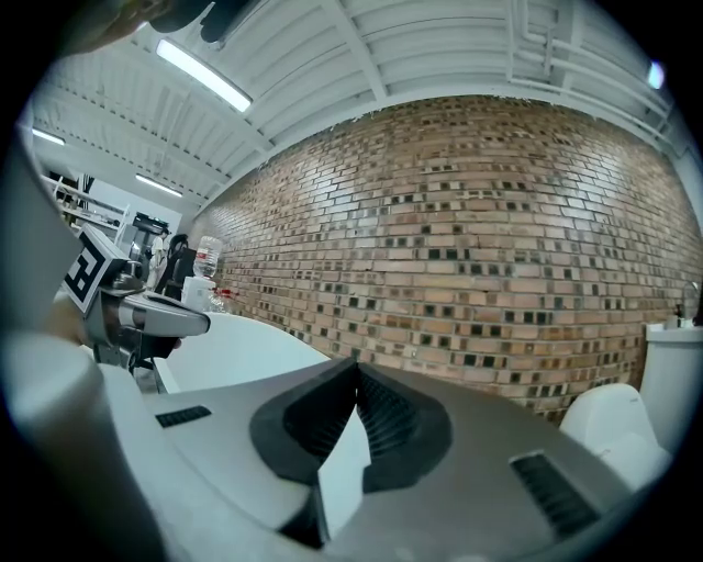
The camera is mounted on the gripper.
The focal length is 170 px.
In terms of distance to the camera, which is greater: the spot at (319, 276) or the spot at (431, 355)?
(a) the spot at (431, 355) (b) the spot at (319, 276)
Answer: b
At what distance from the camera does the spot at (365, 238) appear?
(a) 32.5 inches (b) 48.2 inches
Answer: a
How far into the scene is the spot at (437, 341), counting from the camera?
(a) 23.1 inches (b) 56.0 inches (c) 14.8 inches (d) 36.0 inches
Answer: a
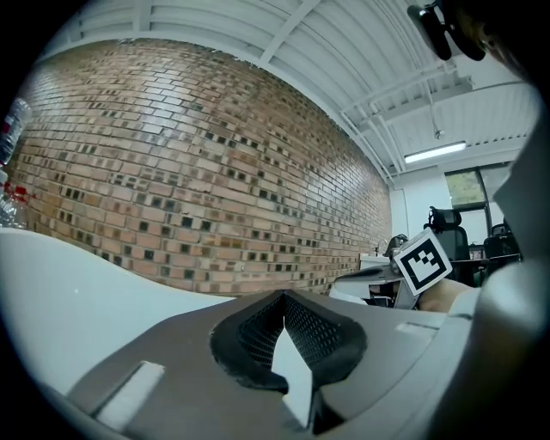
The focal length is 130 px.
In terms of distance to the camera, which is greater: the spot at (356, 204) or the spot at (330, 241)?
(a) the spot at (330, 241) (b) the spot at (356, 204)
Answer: b
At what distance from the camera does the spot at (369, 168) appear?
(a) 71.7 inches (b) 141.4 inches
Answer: a
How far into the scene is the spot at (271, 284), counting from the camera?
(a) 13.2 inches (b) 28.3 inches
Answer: b
